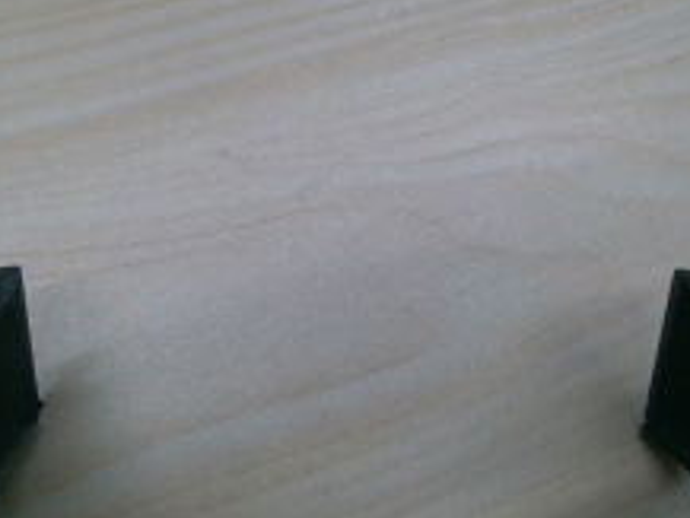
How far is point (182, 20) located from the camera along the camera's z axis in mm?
133

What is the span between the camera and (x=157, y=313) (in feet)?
0.341

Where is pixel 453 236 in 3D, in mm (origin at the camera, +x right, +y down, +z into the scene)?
(17, -4, 114)

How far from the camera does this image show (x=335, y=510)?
93 millimetres

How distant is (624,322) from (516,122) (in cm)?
4.0

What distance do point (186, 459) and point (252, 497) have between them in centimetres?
1.1

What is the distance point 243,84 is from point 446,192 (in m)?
0.042

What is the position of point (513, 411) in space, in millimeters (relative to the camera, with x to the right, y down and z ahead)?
(24, 22, 101)

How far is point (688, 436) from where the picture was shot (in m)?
0.086

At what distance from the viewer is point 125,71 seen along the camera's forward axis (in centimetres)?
12.6

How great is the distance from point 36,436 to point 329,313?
0.046m

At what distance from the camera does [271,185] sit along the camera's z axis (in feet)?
0.381

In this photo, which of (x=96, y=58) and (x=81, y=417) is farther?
(x=96, y=58)

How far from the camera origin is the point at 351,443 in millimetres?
97

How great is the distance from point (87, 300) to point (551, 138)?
8.3 centimetres

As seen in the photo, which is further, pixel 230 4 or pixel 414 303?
pixel 230 4

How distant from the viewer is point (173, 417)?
97mm

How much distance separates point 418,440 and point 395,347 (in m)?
0.014

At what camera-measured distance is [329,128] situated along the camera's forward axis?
0.402ft

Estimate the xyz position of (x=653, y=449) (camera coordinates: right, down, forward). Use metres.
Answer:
(0.043, 0.027, 0.100)
